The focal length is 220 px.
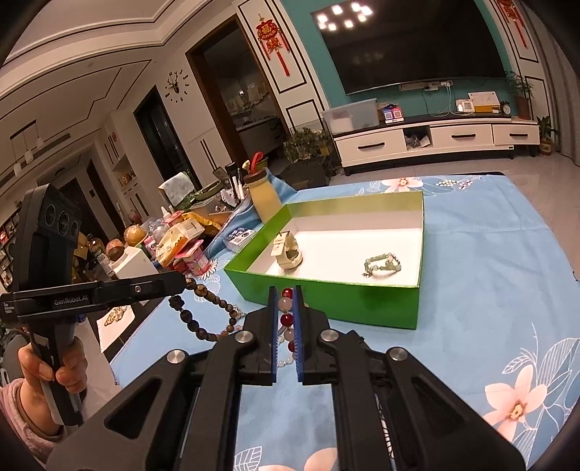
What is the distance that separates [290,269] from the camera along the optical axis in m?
0.394

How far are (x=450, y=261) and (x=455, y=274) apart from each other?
28 millimetres

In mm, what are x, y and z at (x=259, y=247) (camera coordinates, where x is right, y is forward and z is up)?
(-48, 401, -21)

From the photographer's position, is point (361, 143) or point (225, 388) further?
point (361, 143)

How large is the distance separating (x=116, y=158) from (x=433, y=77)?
4.848 metres

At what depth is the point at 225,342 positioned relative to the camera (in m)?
0.074

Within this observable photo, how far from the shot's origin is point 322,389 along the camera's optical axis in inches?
7.63

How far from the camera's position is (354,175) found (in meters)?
1.879

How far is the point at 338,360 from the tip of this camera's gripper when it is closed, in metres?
0.066

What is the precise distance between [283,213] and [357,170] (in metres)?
1.657

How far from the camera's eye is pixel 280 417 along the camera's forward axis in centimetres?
17.8

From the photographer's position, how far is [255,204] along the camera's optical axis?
58.5 centimetres

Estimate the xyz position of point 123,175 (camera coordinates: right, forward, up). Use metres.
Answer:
(-3.141, 3.328, 1.154)

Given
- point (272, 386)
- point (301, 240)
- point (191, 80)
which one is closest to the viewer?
point (272, 386)

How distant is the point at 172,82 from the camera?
2.254 meters

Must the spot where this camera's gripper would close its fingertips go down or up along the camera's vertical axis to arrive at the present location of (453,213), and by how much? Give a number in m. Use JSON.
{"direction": "up", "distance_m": 0.079}

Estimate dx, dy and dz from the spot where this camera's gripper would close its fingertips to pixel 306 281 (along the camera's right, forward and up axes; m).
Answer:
(0.021, 0.115, -0.014)

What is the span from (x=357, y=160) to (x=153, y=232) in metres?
1.690

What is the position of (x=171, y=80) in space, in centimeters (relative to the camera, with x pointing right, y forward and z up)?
(-160.3, 223.9, 216.7)

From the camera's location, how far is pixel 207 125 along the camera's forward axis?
8.277 ft

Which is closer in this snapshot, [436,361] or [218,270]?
[436,361]

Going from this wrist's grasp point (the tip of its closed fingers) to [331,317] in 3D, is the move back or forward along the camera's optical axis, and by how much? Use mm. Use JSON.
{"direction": "forward", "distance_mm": 139}

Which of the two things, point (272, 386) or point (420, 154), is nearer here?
point (272, 386)

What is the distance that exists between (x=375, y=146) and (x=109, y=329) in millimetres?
2006

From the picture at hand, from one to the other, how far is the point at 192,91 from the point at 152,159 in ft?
5.327

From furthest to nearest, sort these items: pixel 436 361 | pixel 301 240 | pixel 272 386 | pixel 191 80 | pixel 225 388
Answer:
1. pixel 191 80
2. pixel 301 240
3. pixel 272 386
4. pixel 436 361
5. pixel 225 388

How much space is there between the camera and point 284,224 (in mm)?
459
